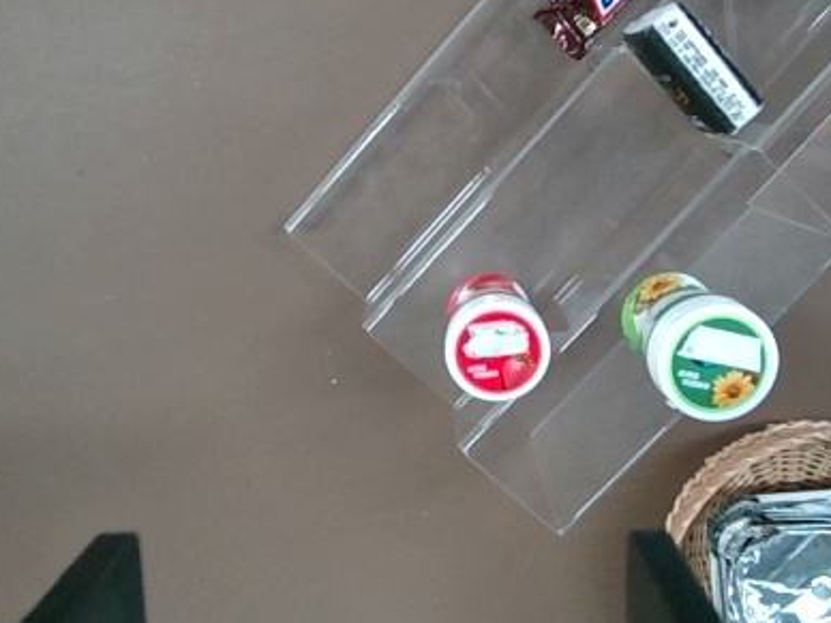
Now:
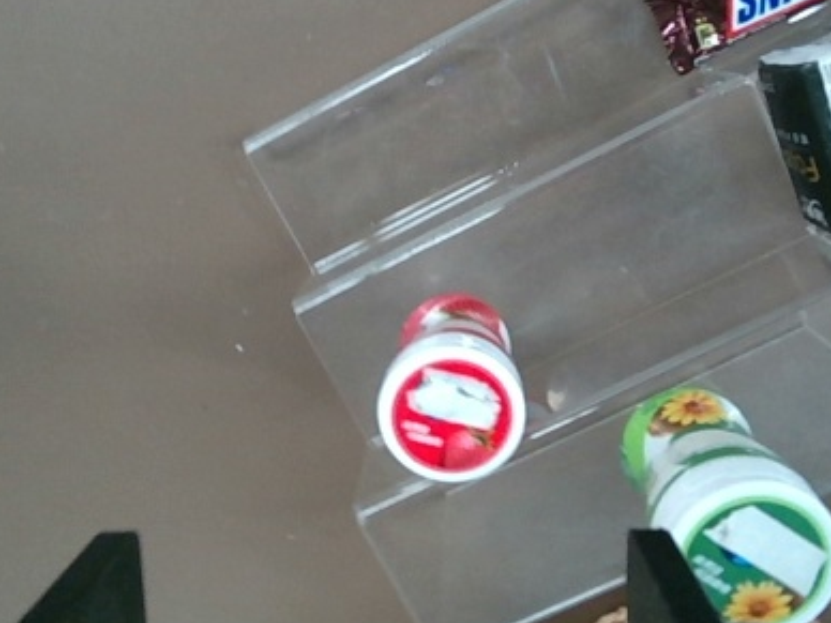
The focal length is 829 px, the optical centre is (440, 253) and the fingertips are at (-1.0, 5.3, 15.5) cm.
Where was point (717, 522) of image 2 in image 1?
[682, 344]
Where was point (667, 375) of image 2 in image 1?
[639, 272]
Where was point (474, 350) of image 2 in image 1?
[496, 302]
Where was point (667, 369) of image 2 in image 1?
[636, 268]
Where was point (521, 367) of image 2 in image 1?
[538, 305]
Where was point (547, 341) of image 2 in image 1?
[554, 285]
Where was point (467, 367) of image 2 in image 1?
[495, 314]
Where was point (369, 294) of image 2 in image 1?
[415, 298]
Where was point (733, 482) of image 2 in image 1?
[683, 315]
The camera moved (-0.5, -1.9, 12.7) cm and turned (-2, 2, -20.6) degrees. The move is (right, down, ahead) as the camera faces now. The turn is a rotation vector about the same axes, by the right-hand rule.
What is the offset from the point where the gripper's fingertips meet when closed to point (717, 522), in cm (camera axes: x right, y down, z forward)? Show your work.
Same point in image 1: (682, 344)
Lens distortion: small
Corrected for the turn = (682, 344) rotated by (2, -2, 20.6) degrees = (609, 388)
Disparity in y = 388 - 522 = -134 px
Pixels from centre = 388 - 253 = 135 px
Depth = (focal length · move down - pixels from centre · move ahead) / disparity = (829 · (-1.9) - 135 · 12.7) / (-134) = (-1575.1 - 1714.5) / (-134) = -3289.6 / (-134) = 24.5 cm
Right of the camera = (x - centre x) · depth / focal length = (717 - 440) · 24.5 / 829 = 8.2 cm
Down from the camera = (y - centre y) · depth / focal length = (522 - 253) · 24.5 / 829 = 7.9 cm
From the fingertips = (right, down, depth) - fingertips = (8.2, 7.9, 24.5) - (-1.0, 5.3, 15.5) = (9.2, 2.6, 9.0) cm
Would the fingertips close on that exact spot? no
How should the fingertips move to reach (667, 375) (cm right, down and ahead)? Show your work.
Same point in image 1: (639, 272)
Lens distortion: small
Corrected for the turn = (639, 272) rotated by (2, -2, 20.6) degrees = (595, 307)
Disparity in x = 595 - 667 = -72 px
Pixels from centre = 595 - 440 = 155 px
Depth = (focal length · move right - pixels from centre · move ahead) / disparity = (829 · (-0.5) - 155 · 12.7) / (-72) = (-414.5 - 1968.5) / (-72) = -2383 / (-72) = 33.1 cm
Right of the camera = (x - centre x) · depth / focal length = (667 - 440) · 33.1 / 829 = 9.1 cm
Down from the camera = (y - centre y) · depth / focal length = (375 - 253) · 33.1 / 829 = 4.9 cm
From the fingertips = (right, down, depth) - fingertips = (9.1, 4.9, 33.1) - (-1.0, 5.3, 15.5) = (10.1, -0.4, 17.6) cm
Would the fingertips close on that exact spot? no
